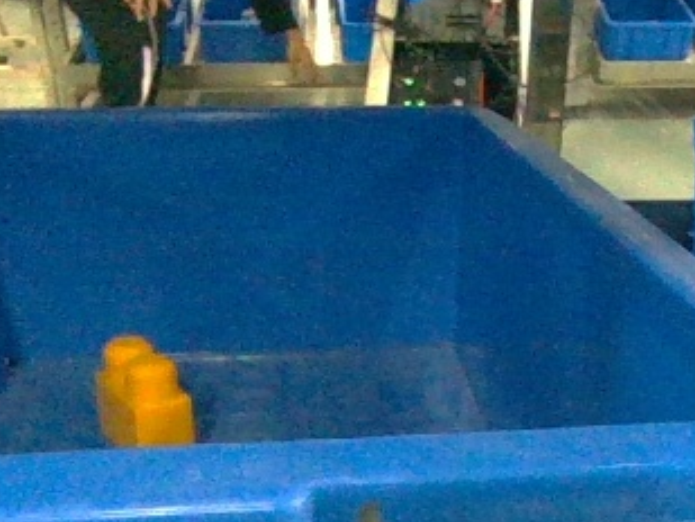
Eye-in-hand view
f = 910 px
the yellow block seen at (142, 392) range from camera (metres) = 0.49
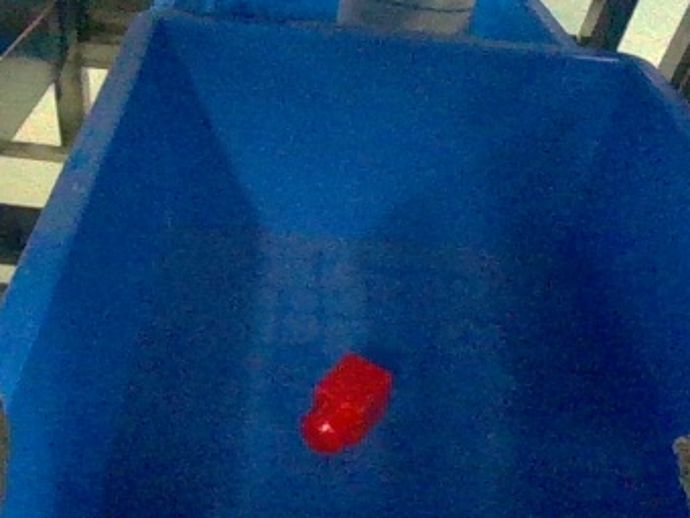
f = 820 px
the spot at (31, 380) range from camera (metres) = 0.28
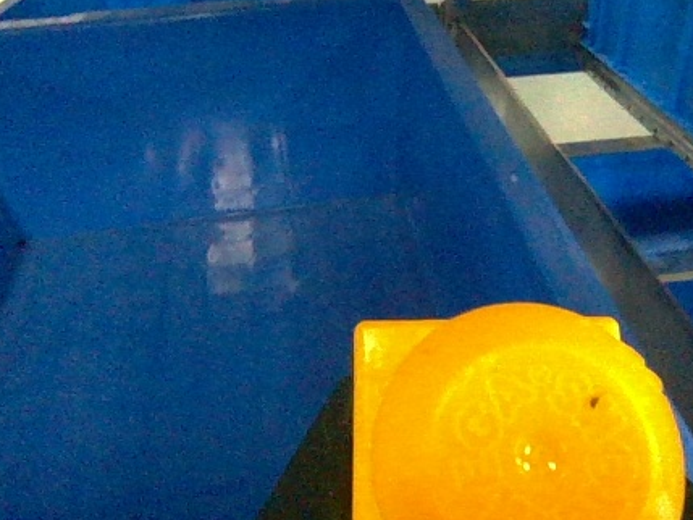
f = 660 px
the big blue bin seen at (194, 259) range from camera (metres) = 0.52
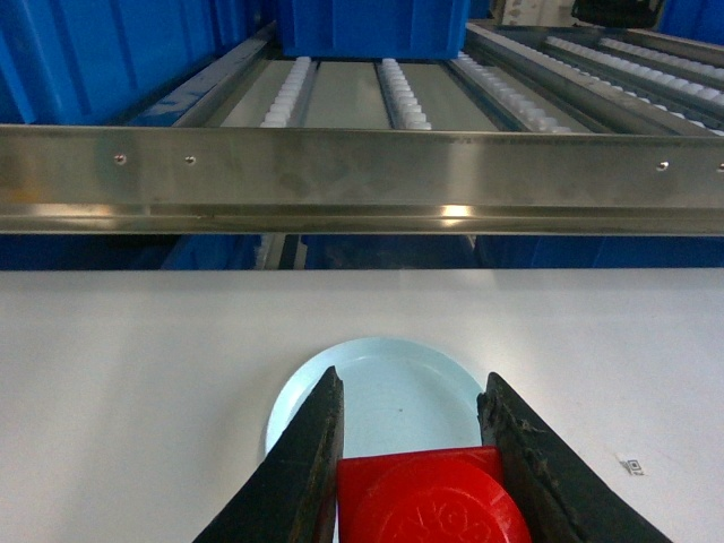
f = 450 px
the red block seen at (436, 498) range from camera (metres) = 0.07
